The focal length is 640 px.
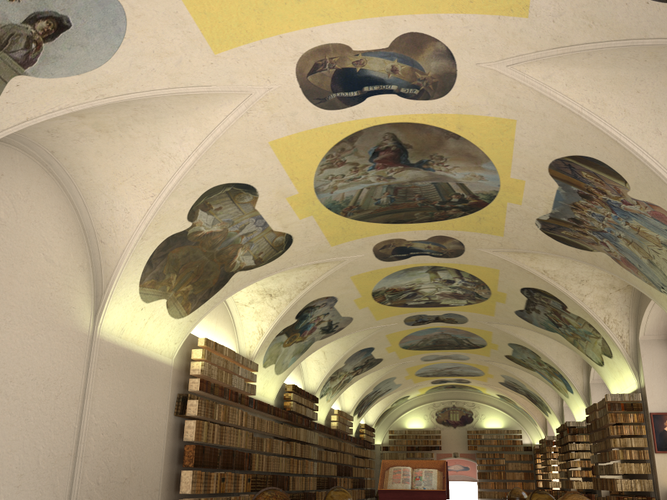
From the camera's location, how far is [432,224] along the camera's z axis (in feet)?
50.7

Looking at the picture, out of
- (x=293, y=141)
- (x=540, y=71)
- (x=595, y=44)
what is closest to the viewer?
(x=595, y=44)

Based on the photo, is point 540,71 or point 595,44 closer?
point 595,44

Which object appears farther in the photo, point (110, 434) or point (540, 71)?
point (110, 434)

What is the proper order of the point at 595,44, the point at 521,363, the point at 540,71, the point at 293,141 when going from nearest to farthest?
the point at 595,44 < the point at 540,71 < the point at 293,141 < the point at 521,363

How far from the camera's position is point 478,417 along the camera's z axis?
4135cm

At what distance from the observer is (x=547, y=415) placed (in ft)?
111

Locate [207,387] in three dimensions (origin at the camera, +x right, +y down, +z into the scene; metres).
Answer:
(-2.99, 3.26, 15.16)

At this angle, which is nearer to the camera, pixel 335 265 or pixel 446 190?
pixel 446 190

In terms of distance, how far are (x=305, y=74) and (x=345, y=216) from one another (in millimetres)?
5333

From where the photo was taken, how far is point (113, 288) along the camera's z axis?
11899 millimetres

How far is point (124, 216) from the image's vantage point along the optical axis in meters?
11.6

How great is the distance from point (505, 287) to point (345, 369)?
10525 millimetres

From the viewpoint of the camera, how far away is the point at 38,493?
1007 centimetres

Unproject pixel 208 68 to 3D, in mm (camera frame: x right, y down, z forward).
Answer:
(-1775, -2593, 9262)

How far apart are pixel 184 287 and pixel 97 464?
13.1ft

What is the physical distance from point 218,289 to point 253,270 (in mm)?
972

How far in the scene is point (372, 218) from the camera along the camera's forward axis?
592 inches

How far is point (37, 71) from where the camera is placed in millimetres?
8070

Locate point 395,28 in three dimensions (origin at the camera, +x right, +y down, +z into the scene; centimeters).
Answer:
(85, -305, 890)

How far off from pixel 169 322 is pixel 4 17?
7977 mm

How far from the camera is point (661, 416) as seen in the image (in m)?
16.0

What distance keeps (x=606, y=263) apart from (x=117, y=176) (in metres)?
10.1
